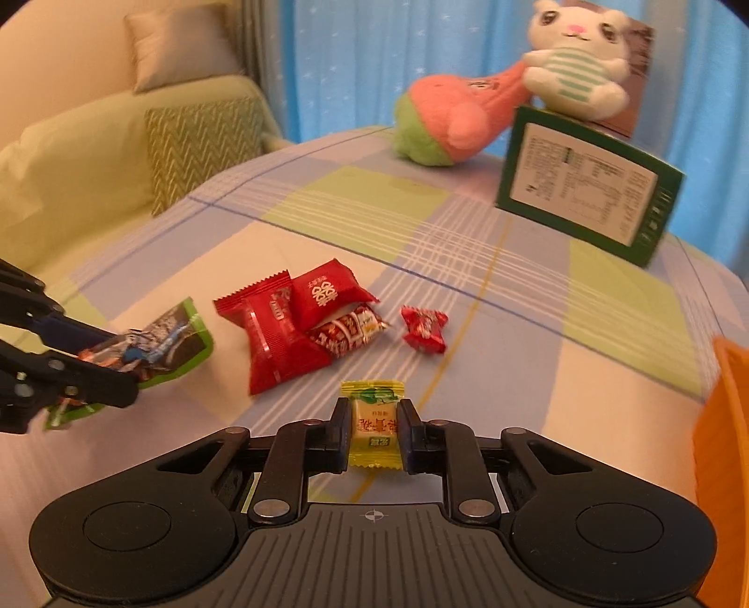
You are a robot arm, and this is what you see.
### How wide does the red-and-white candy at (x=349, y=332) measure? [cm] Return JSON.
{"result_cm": 2}

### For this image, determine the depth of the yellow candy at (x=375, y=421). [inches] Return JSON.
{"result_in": 5}

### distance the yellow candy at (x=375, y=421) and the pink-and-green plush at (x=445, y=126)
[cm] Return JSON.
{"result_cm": 39}

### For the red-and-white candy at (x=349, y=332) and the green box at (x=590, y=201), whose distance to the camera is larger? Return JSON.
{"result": "green box"}

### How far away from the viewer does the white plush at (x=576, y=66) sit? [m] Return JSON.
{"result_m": 0.25}

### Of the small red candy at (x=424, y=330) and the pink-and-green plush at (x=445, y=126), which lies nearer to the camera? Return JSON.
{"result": "small red candy"}

